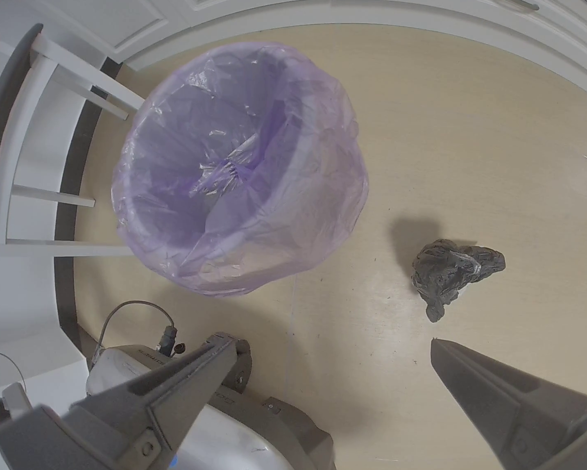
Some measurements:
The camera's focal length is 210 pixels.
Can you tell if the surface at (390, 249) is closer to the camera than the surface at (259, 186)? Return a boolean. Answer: False
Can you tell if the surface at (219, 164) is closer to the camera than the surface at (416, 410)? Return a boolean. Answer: True
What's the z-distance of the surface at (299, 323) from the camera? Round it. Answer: About 0.39 m
